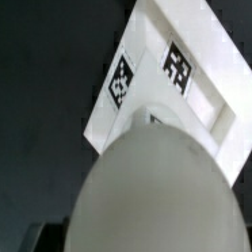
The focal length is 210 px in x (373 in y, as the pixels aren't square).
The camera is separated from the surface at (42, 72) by 19.2cm.
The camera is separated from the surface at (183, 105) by 12.3cm.
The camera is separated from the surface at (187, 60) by 16.9cm.
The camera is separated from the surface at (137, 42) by 16.5cm.
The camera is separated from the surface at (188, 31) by 14.7cm.
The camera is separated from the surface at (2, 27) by 18.8cm.
